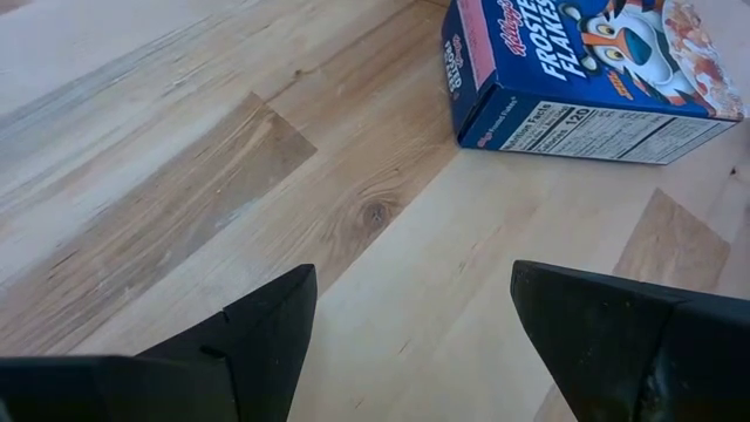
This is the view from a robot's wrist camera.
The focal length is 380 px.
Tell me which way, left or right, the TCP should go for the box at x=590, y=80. right
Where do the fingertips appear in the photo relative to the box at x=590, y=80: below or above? below
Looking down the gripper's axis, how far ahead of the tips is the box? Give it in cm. 6.8 cm
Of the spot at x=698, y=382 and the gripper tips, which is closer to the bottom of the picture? the spot at x=698, y=382
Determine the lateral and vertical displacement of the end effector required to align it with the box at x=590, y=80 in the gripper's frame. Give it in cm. right 7.7 cm, up 5.5 cm
